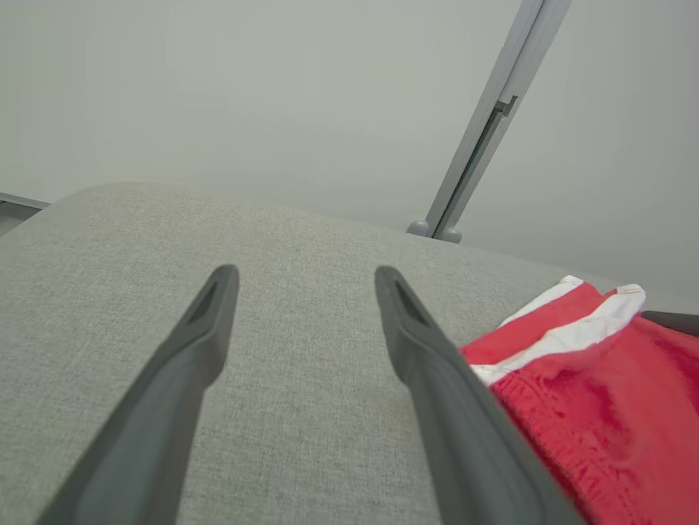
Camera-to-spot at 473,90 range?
63 cm or so.
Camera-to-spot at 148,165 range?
74 cm or so.
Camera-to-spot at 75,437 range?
17 cm or so.
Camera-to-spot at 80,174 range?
76 cm or so.
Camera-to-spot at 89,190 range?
39 cm or so.
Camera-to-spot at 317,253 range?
35 cm or so.
